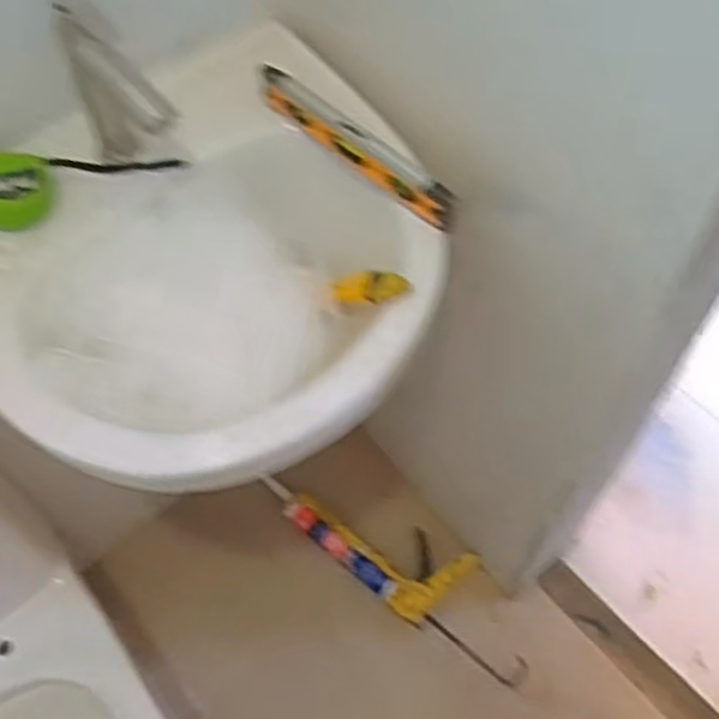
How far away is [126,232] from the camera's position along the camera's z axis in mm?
710

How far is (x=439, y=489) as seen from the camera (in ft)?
4.402

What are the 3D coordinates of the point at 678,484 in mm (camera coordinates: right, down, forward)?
(511, 199, 1408)

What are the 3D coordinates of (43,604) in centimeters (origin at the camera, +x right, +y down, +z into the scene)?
(-35.9, 27.7, 102.3)

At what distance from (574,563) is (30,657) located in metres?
0.790

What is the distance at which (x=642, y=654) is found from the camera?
1.333m

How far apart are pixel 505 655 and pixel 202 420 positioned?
0.826 metres

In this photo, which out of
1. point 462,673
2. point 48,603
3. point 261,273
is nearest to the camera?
point 261,273

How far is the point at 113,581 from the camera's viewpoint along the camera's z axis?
4.494 ft

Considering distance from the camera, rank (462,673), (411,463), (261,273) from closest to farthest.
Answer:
(261,273), (462,673), (411,463)

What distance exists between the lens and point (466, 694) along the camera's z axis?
4.109ft

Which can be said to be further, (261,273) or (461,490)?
(461,490)

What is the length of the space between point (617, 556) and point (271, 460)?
2.938 feet

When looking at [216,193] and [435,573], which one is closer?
[216,193]

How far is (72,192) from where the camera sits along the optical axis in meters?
0.709

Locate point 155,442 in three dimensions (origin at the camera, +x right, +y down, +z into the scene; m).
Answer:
(-0.151, 0.061, 0.655)

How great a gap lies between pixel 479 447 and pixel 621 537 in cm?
42.1

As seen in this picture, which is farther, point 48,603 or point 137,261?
point 48,603

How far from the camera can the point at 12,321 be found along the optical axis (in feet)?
2.185

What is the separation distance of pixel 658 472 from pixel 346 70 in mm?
914

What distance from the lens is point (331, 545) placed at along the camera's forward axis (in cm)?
138.9

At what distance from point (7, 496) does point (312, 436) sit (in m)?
0.617

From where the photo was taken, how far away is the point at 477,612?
53.18 inches
